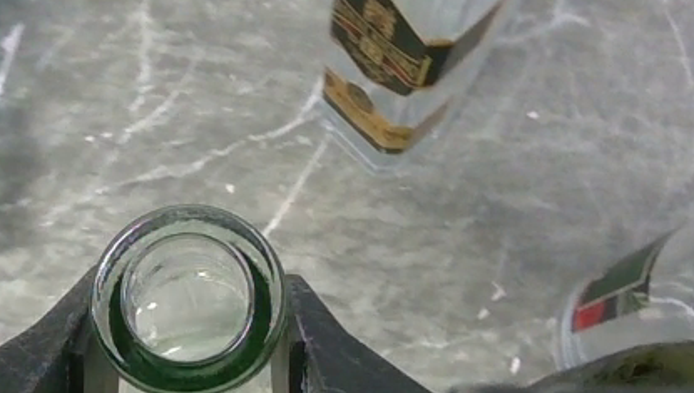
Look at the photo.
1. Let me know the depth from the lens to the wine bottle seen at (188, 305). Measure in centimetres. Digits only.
12.6
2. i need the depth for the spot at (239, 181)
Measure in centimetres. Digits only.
43.4
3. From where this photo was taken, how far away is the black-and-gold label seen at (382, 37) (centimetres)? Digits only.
31.9
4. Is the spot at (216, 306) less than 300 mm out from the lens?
Yes
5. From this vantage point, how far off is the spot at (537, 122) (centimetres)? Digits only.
46.8
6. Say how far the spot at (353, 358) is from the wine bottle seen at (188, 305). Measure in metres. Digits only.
0.042
